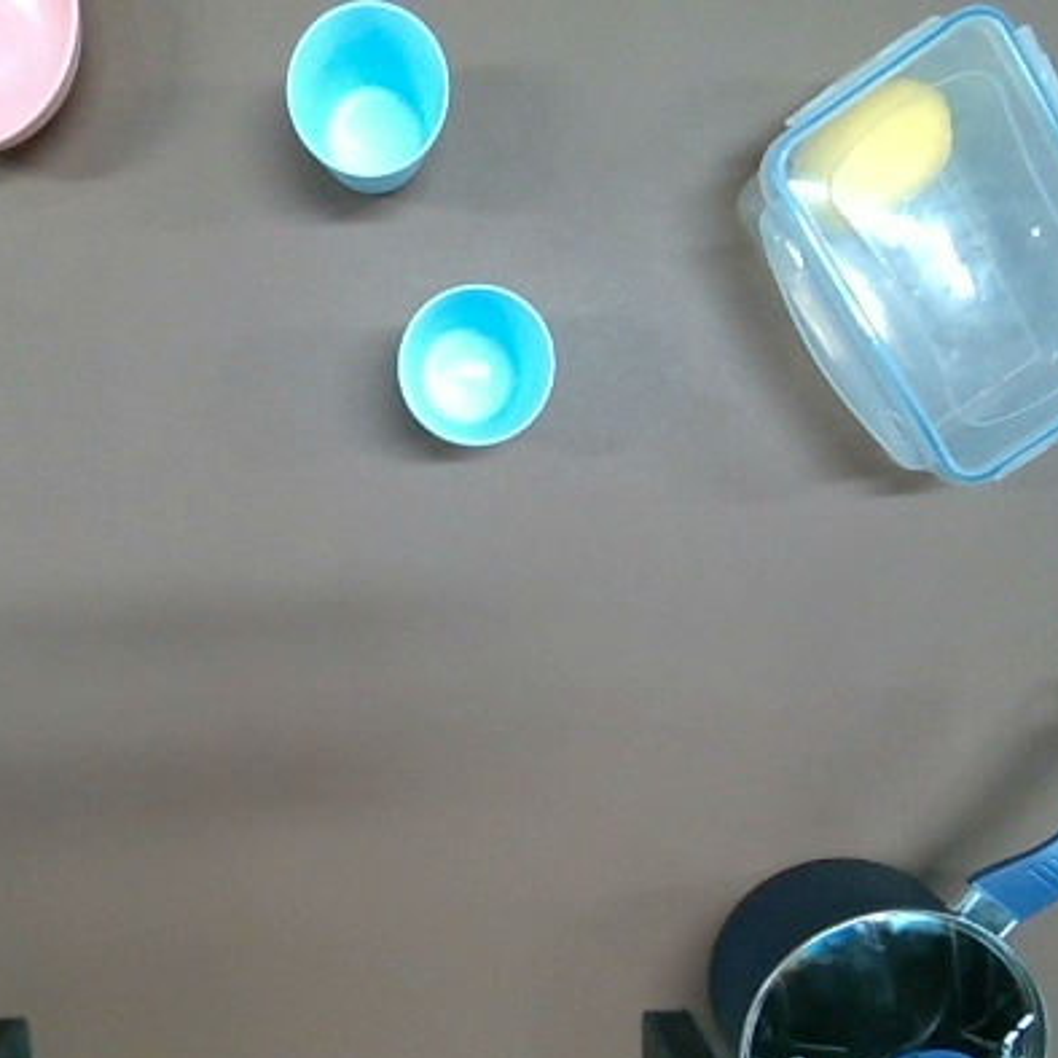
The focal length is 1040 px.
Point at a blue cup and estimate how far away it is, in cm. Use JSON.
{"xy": [476, 363], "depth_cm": 57.8}
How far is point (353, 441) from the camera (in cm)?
59.4
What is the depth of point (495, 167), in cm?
56.6
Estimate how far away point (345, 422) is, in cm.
59.2
